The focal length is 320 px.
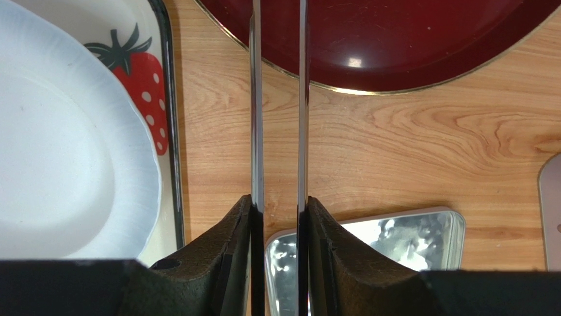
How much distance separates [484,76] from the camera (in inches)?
9.67

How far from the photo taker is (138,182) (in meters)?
0.204

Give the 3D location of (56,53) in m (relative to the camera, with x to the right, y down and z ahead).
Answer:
(-0.122, -0.057, 0.171)

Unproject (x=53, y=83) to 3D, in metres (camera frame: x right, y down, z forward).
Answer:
(-0.133, -0.044, 0.183)

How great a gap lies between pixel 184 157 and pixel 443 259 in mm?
264

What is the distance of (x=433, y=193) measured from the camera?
28.1 centimetres

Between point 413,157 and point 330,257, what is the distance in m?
0.212

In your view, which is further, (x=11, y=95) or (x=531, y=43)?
(x=531, y=43)

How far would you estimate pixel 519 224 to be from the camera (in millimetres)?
304

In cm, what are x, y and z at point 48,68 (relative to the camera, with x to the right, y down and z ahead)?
(-13.0, -5.0, 17.6)

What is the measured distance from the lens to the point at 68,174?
8.90 inches

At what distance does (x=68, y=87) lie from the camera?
18.2cm

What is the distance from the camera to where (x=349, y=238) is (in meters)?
0.095

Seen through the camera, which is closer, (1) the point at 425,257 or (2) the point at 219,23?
(2) the point at 219,23

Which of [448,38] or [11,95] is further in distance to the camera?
[448,38]

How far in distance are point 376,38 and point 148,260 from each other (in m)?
0.256

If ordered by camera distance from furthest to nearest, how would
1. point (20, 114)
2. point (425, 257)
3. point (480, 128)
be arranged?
1. point (425, 257)
2. point (480, 128)
3. point (20, 114)

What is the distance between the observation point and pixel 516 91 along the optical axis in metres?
0.253

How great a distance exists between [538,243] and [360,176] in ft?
0.707

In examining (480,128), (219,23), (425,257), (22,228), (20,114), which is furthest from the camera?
(425,257)

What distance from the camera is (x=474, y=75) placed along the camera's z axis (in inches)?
9.62

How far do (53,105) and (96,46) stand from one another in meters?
0.049

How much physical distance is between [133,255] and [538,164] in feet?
1.145
